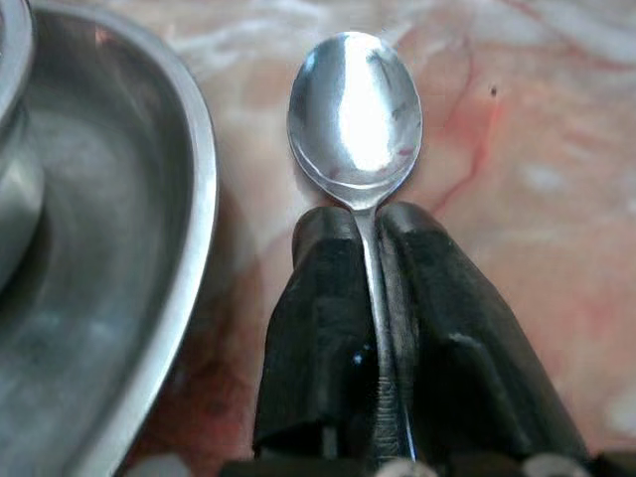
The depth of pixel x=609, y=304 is 9.6 cm.
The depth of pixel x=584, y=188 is 11.6 cm.
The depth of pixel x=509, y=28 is 14.9 cm.
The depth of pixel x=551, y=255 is 10.6 cm.
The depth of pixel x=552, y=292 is 10.0 cm.
